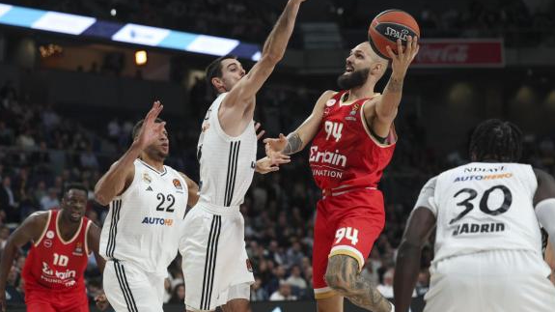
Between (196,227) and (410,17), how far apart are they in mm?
2283

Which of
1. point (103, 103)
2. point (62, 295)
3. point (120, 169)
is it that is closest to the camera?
point (120, 169)

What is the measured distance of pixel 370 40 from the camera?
485 inches

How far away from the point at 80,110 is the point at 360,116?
33.3 meters

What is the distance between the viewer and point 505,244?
24.4 feet

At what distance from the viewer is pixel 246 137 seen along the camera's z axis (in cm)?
1181

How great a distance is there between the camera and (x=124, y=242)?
12666 millimetres

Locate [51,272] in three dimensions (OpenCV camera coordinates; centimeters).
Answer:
(-221, 114, 1524)

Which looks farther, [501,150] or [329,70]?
[329,70]

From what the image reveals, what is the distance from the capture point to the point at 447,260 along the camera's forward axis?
7.63 metres

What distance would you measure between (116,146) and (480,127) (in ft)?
99.3

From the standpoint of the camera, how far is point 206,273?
1151 centimetres

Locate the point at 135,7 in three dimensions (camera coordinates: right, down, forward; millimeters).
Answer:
(-3651, -3825, 40118)

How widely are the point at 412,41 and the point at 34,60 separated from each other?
1368 inches

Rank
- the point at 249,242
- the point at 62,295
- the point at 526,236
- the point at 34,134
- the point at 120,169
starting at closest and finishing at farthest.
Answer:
1. the point at 526,236
2. the point at 120,169
3. the point at 62,295
4. the point at 249,242
5. the point at 34,134

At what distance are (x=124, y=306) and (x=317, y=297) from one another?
154cm

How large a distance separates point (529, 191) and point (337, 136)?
471 cm

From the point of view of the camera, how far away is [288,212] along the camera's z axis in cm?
3674

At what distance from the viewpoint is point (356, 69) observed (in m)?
12.6

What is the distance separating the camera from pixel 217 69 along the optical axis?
41.3ft

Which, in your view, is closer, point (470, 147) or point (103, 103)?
point (470, 147)

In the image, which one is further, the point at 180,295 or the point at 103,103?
the point at 103,103

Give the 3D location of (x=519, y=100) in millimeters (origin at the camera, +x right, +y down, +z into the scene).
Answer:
(8720, -1980, 56021)
